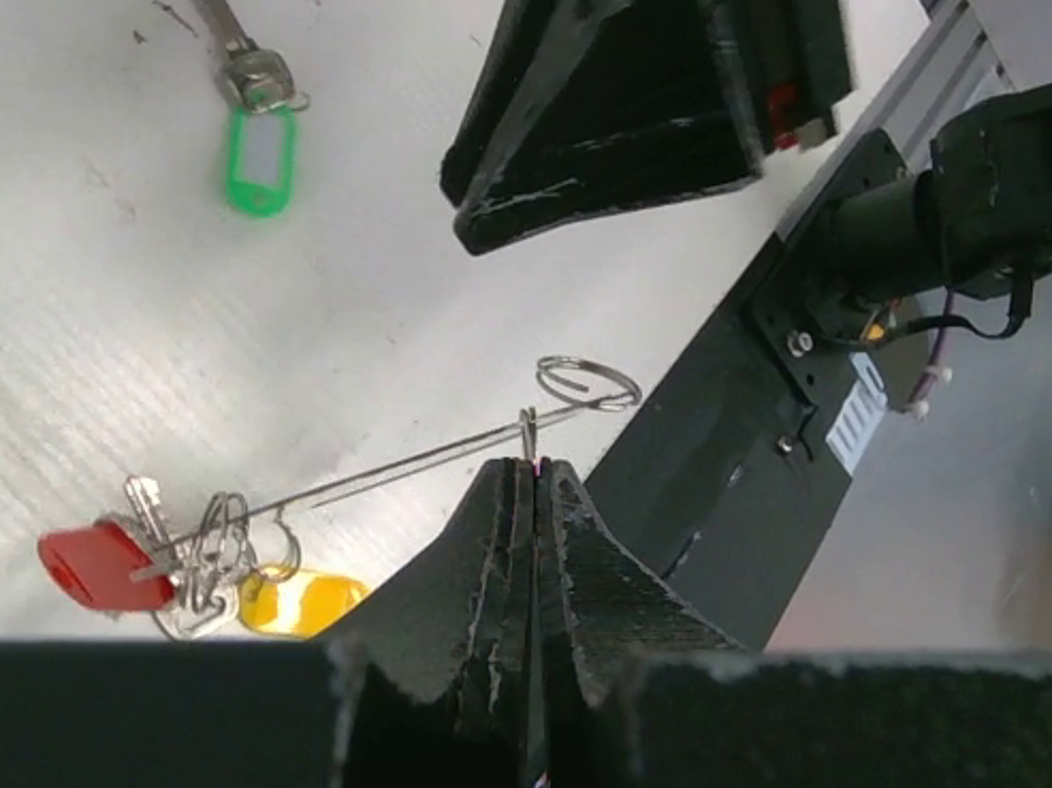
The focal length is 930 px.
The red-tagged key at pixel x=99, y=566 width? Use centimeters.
3.1 centimetres.
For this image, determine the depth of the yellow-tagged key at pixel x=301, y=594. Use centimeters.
30.3 centimetres.
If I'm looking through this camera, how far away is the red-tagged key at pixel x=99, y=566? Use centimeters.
26.4 centimetres.
